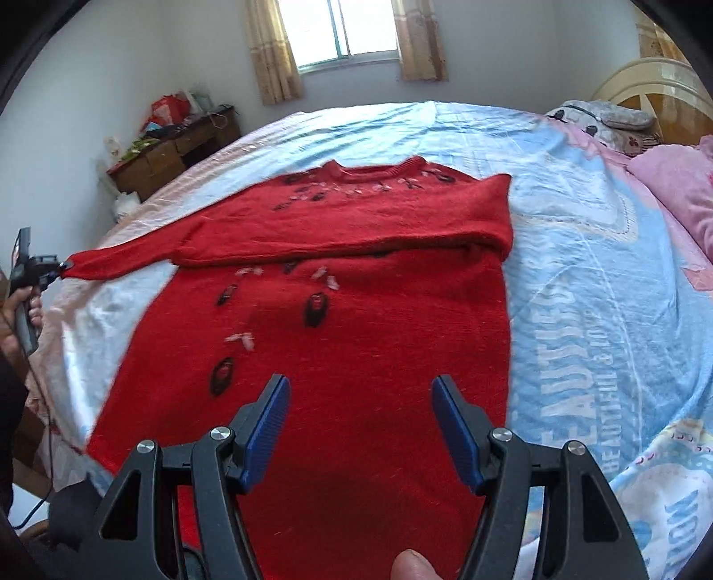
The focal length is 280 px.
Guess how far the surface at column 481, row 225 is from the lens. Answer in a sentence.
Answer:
It's about 0.221 meters away.
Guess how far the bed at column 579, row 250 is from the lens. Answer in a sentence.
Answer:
It's about 0.211 meters away.
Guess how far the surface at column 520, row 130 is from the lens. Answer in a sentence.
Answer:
It's about 0.547 meters away.
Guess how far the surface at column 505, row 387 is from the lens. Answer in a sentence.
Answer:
It's about 0.144 meters away.
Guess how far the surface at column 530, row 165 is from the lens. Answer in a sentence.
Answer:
It's about 0.364 meters away.
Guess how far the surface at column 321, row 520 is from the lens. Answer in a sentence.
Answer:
It's about 0.119 meters away.
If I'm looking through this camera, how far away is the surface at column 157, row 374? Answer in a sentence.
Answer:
The surface at column 157, row 374 sits about 0.191 meters away.
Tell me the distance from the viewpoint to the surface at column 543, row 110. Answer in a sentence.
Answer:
Its depth is about 1.281 meters.
